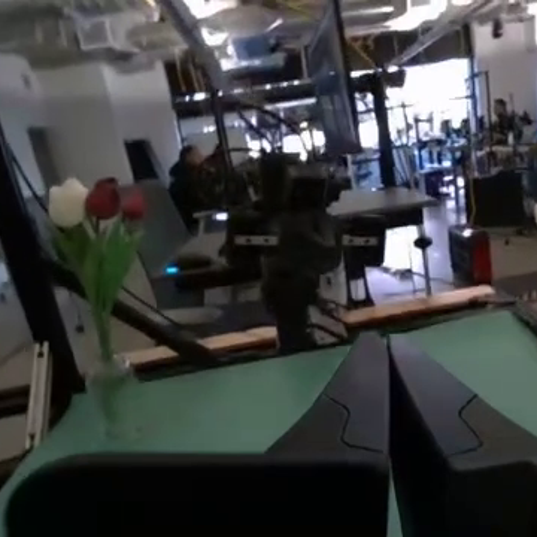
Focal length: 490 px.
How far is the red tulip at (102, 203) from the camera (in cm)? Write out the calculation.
Real size ≈ 4.2 cm
Edge pixels: (102, 179), (102, 218)
Size in the image = 218 - 179 = 39 px
Depth = focal length × real size / size in the image = 490 × 4.2 / 39 = 52.8 cm
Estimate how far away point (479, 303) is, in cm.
88.1
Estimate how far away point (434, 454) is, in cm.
6.6
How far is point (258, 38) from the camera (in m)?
5.121
